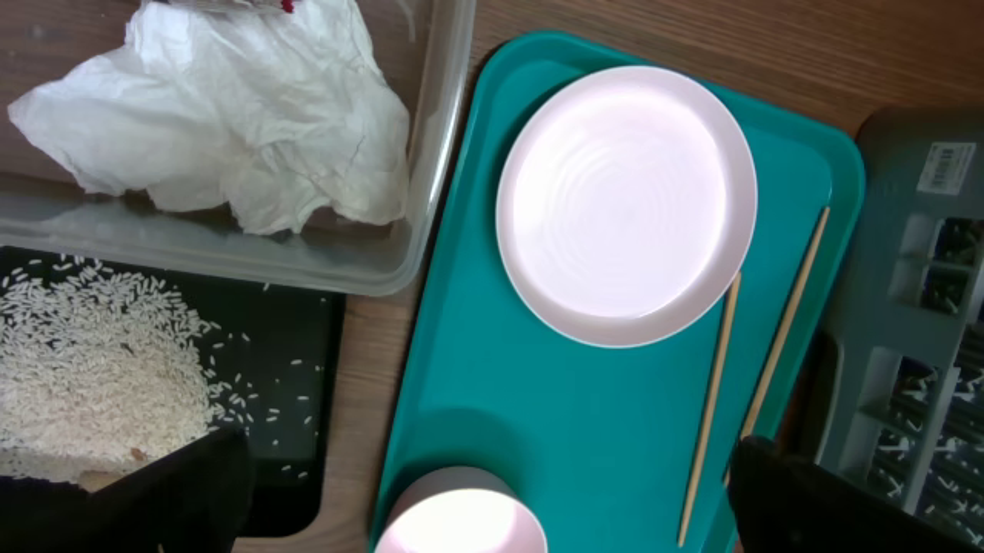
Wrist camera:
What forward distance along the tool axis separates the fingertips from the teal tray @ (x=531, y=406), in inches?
Approx. 8.7 inches.
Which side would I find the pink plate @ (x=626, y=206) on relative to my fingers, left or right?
Right, judging by the image.
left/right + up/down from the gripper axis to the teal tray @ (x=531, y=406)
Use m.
Aligning the claw with the teal tray @ (x=531, y=406) in the gripper frame takes 0.028 metres to the right and 0.177 metres down.
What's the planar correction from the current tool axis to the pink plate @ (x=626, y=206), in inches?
You'd move 3.6 inches to the right and 1.4 inches down.
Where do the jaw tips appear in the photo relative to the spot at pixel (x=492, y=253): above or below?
In the photo, the jaw tips are below the spot at pixel (x=492, y=253).
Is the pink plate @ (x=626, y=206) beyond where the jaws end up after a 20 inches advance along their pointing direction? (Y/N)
N
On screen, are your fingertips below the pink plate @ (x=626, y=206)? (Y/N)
Y.
